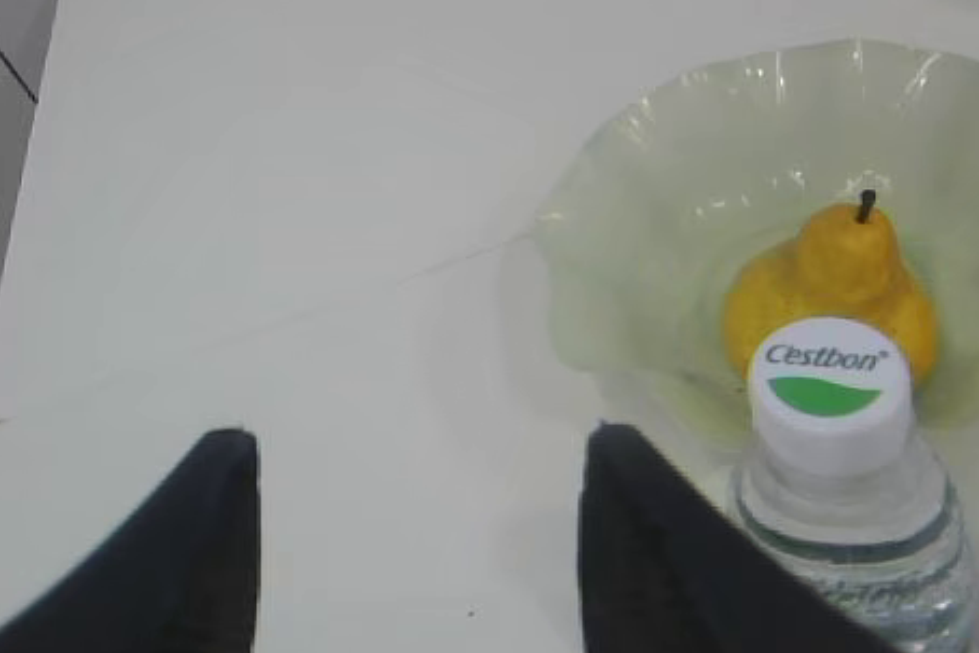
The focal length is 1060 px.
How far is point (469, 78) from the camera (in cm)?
65.7
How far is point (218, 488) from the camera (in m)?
0.100
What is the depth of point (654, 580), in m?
0.091
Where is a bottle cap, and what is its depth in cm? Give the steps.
Pixel: (824, 378)
Opposite edges: (831, 317), (831, 475)
Size in pixels = 475 − 317 = 158 px
Physical size ≈ 3.4 cm
Distance = focal length × physical size / size in pixels = 1060 × 3.4 / 158 = 22.8 cm
